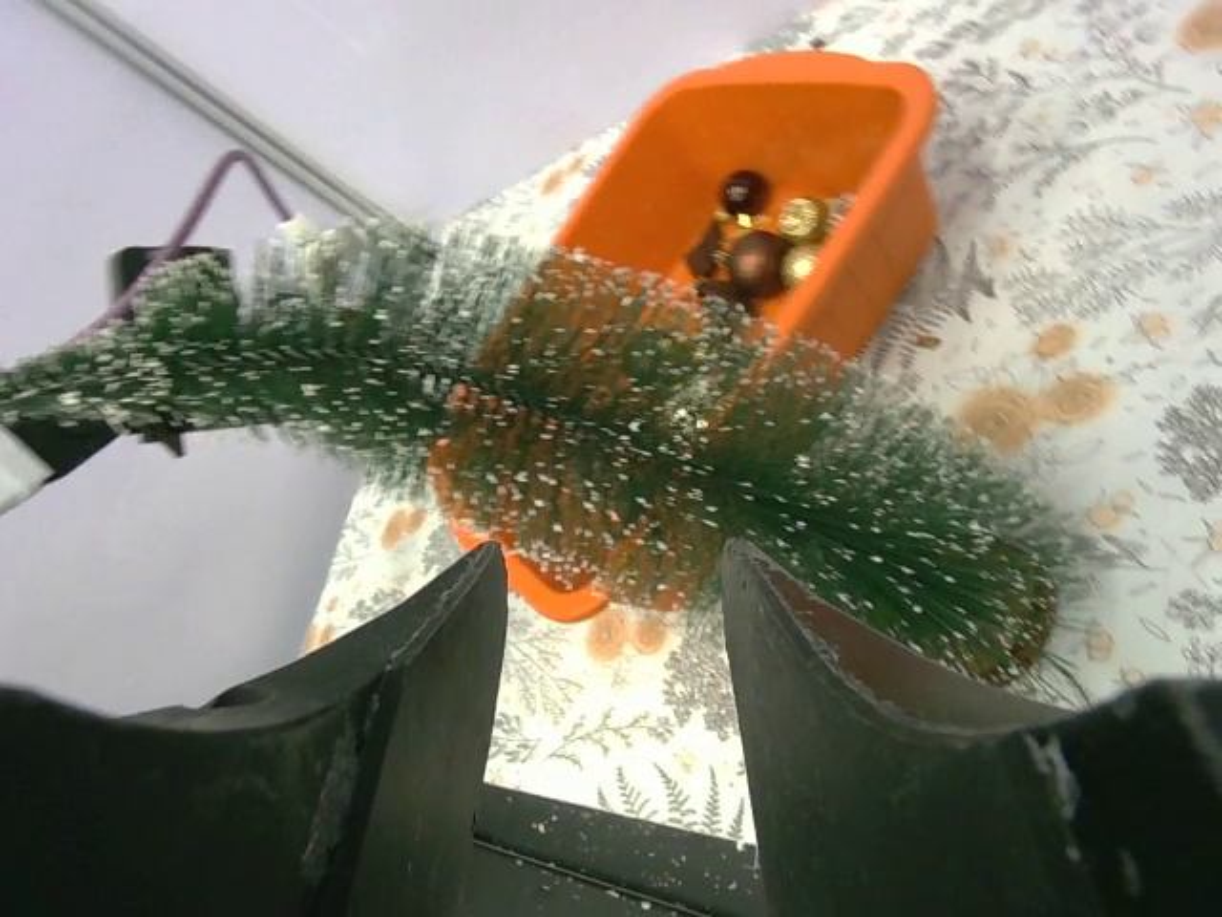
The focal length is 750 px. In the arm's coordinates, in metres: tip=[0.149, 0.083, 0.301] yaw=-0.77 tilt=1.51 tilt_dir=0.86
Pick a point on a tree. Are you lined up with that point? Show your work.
Tree: pixel (631, 411)
Spot straight below the gripper: (1057, 790)
Error right in the picture ≈ -0.020 m
Error up in the picture ≈ 0.068 m
Picture right, in the arm's axes = (cos(yaw), sin(yaw)) = (cos(-0.77), sin(-0.77)) = (0.718, -0.696)
Picture up, in the arm's axes = (-sin(yaw), cos(yaw)) = (0.696, 0.718)
Move = error right × picture right + error up × picture up = -0.020 × (0.718, -0.696) + 0.068 × (0.696, 0.718) = (0.033, 0.063) m
New position = tip + move = (0.149, 0.083) + (0.033, 0.063) = (0.182, 0.146) m
Length of the move = √(0.033² + 0.063²) = 0.071 m
Lined up (within 0.02 m)? 0.071 ≥ 0.02, so no
